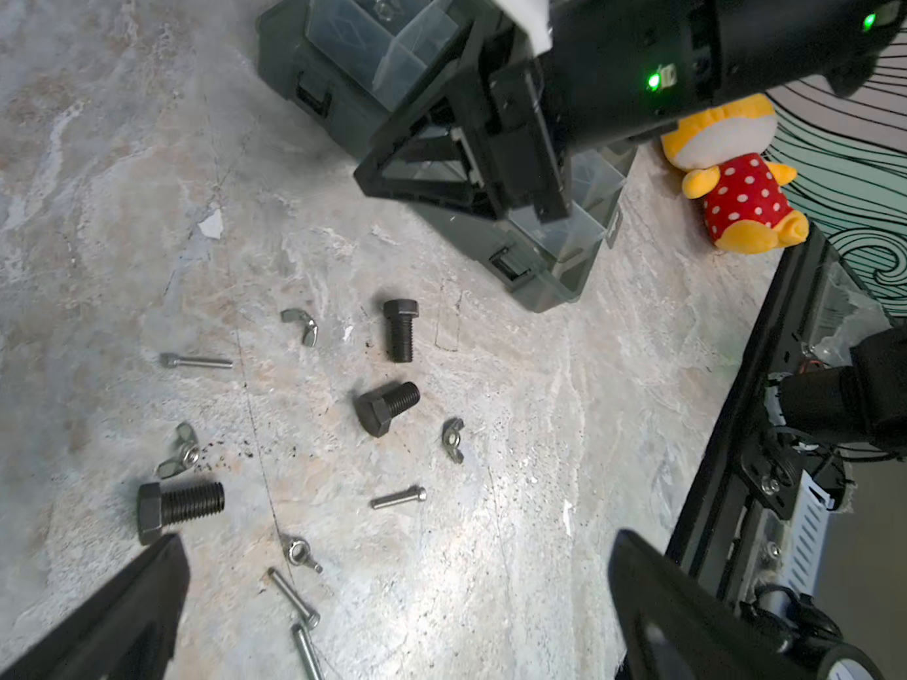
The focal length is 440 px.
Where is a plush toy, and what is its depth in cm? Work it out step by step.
Pixel: (716, 144)
Edge pixels: (691, 198), (785, 165)
Apparent size = sqrt((785 - 691)**2 + (198 - 165)**2) = 100 px
Actual size ~ 11.1 cm
Depth = focal length * actual size / apparent size = 440 * 11.1 / 100 = 48.8 cm
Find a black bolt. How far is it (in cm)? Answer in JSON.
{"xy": [170, 507], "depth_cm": 22.4}
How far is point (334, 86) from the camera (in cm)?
32.4
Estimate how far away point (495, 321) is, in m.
0.355
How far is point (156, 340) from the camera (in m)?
0.260
